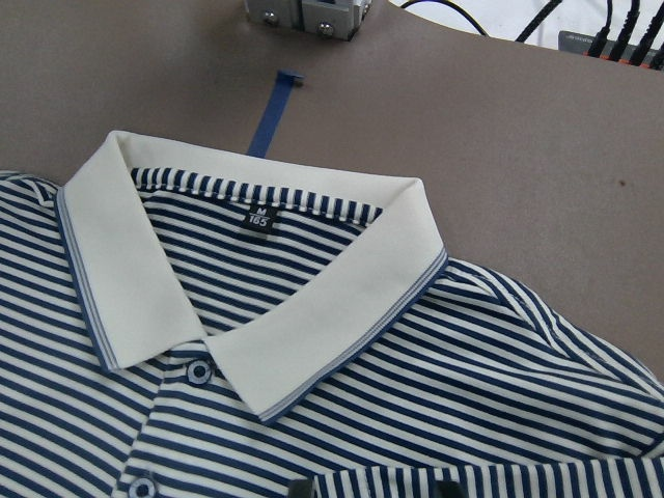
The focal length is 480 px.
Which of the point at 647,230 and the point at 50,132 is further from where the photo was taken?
the point at 50,132

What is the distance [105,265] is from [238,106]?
0.111 metres

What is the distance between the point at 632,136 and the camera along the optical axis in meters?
0.256

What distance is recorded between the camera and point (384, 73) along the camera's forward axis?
0.272 m

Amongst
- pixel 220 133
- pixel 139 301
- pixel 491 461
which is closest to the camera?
pixel 491 461

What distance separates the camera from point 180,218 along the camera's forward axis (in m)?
0.236

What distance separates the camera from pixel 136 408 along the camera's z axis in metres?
0.205

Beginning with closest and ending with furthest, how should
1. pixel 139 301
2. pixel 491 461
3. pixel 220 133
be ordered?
pixel 491 461 < pixel 139 301 < pixel 220 133

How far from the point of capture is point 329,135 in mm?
259

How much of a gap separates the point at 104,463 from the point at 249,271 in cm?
10.0

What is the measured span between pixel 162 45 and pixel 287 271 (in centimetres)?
16.3

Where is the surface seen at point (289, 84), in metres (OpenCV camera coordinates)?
(-0.024, -0.092, 0.271)

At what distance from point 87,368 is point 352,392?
0.387ft

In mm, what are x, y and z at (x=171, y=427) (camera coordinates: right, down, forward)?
(-67, 75, 199)

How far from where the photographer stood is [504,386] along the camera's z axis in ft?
0.667

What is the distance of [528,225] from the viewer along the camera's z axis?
0.239 m

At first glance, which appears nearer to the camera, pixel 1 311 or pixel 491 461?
pixel 491 461

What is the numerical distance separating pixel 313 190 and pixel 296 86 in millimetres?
72

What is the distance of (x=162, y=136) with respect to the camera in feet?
0.856

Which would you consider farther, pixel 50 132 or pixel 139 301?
pixel 50 132

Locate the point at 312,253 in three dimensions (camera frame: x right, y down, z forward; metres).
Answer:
(-0.010, 0.003, 0.228)

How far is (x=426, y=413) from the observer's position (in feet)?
0.669

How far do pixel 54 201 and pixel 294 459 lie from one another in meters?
0.166
